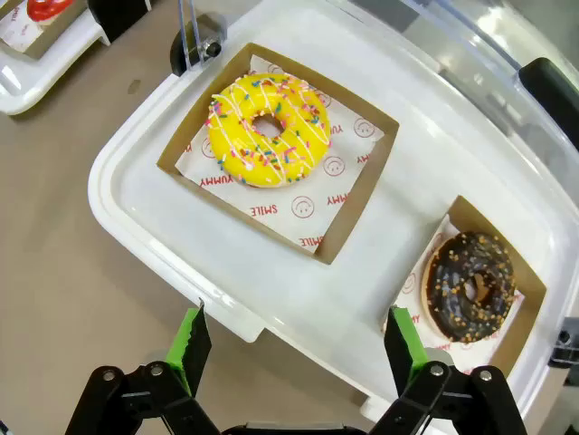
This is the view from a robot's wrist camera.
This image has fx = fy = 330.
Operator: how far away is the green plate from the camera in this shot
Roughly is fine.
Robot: not found
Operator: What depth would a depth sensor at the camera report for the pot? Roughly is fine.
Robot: not visible
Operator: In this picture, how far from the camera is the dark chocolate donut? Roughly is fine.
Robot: 244 millimetres
